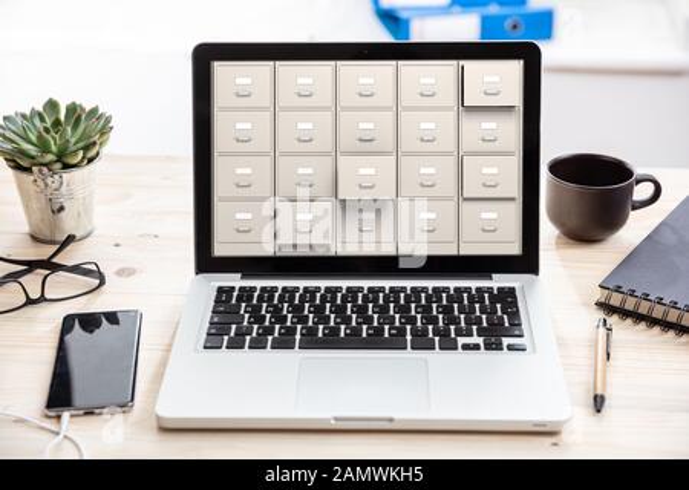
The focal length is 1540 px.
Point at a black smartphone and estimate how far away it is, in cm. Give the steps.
Pixel: (95, 363)
Endpoints: (71, 412), (124, 310)
Size in the image = √((124 − 71)² + (412 − 310)²) = 115 px
True size ≈ 9.6 cm
Distance = focal length × true size / size in the image = 1540 × 9.6 / 115 = 128.6 cm
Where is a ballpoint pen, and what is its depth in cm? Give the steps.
Pixel: (600, 362)
Endpoints: (597, 412), (604, 319)
Size in the image = √((604 − 597)² + (412 − 319)²) = 93 px
True size ≈ 7.9 cm
Distance = focal length × true size / size in the image = 1540 × 7.9 / 93 = 130.8 cm
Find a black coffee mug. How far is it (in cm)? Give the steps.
Pixel: (593, 195)
Endpoints: (545, 199), (660, 187)
Size in the image = √((660 − 545)² + (199 − 187)²) = 116 px
True size ≈ 10.9 cm
Distance = focal length × true size / size in the image = 1540 × 10.9 / 116 = 144.7 cm
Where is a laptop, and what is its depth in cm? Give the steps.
Pixel: (365, 242)
Endpoints: (359, 429), (377, 43)
Size in the image = √((377 − 359)² + (429 − 43)²) = 386 px
True size ≈ 34.6 cm
Distance = focal length × true size / size in the image = 1540 × 34.6 / 386 = 138.0 cm
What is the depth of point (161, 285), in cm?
141.2
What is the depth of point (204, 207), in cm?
137.7
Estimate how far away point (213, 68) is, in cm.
137.6
